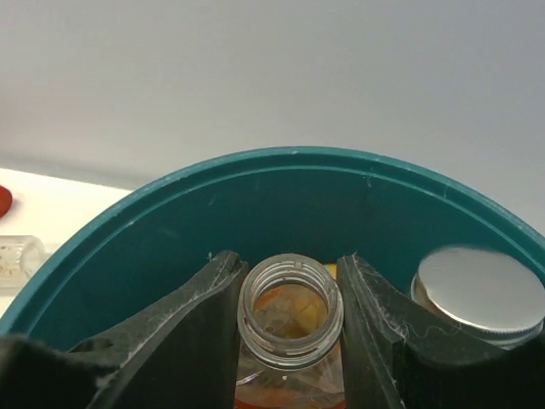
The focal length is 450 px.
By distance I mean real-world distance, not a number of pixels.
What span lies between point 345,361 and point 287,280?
0.03m

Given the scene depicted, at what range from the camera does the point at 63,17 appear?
40.7 centimetres

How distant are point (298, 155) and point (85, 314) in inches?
4.72

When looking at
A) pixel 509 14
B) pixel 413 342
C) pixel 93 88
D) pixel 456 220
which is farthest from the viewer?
pixel 93 88

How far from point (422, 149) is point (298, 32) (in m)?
0.17

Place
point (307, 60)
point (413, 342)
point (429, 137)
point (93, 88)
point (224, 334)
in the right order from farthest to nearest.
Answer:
1. point (93, 88)
2. point (429, 137)
3. point (307, 60)
4. point (224, 334)
5. point (413, 342)

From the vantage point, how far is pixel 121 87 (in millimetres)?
455

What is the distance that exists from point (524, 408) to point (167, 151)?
0.51 metres

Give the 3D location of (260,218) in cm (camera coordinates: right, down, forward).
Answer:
(-0.6, 0.7, 23.4)

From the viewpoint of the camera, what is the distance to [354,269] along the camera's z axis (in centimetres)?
12.3

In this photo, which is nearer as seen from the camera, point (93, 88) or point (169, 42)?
point (169, 42)

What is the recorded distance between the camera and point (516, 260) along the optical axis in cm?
19.0

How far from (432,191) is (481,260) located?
0.145 feet

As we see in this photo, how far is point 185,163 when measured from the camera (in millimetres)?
523

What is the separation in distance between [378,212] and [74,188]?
0.45 metres

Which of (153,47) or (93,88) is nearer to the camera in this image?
(153,47)

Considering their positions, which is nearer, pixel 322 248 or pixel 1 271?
pixel 322 248

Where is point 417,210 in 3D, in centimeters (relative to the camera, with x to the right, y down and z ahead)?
(7.4, 0.3, 22.2)

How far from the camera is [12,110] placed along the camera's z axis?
1.687ft

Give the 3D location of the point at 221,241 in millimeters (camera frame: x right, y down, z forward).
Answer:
(-26, 19, 232)

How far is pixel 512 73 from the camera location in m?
0.35

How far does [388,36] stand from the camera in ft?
1.16

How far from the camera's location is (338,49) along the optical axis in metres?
0.37
